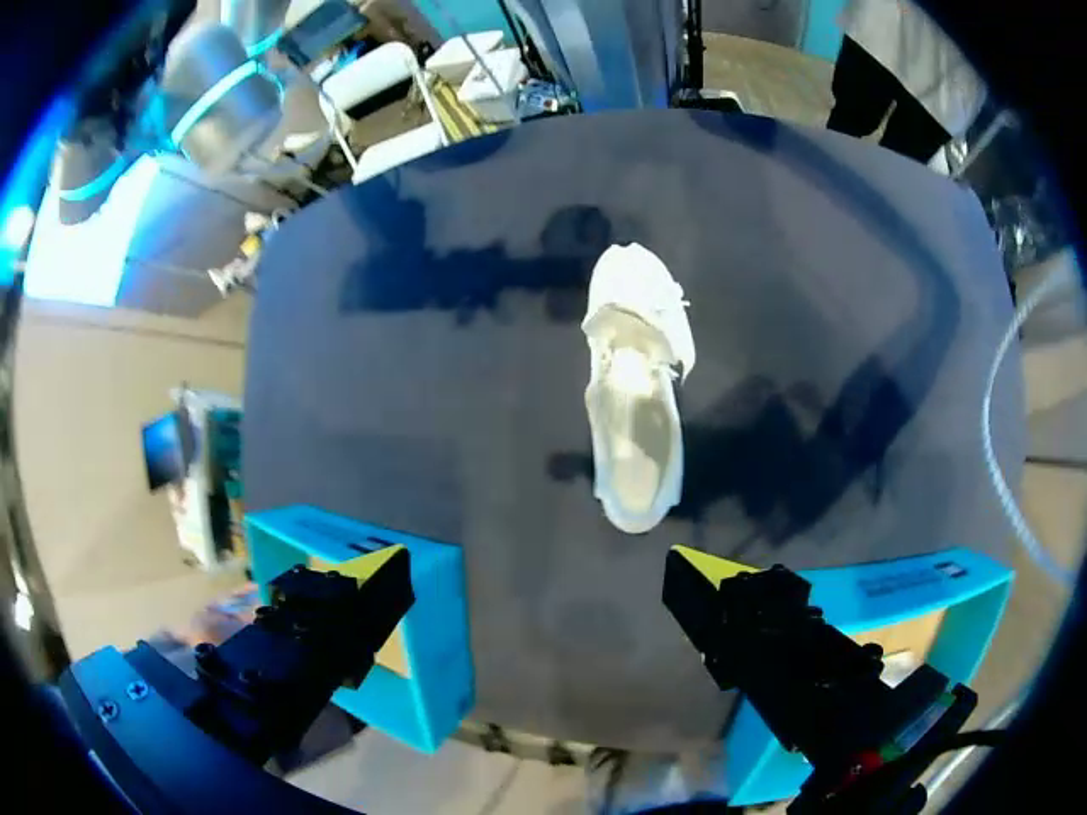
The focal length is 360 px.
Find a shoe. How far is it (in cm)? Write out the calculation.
Position in the image: (632, 410)
Opposite edges: (584, 391), (676, 387)
Size in pixels = √((676 − 584)² + (391 − 387)²) = 92 px
Real size ≈ 7.5 cm
Distance = focal length × real size / size in pixels = 360 × 7.5 / 92 = 29.3 cm
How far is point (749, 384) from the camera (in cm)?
34.5
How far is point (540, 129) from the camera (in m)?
0.427
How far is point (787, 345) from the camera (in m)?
0.330
